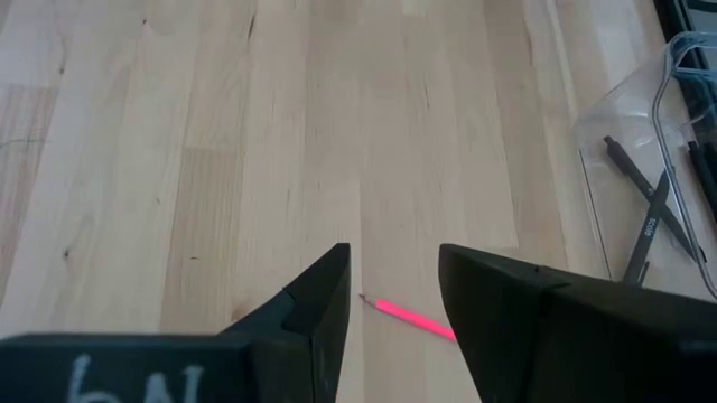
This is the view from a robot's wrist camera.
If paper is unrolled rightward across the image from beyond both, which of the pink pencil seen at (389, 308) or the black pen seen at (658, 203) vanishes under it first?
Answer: the pink pencil
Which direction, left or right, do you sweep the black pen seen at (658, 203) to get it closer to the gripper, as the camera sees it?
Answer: left
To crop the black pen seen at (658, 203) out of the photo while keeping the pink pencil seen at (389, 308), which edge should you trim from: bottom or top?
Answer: top
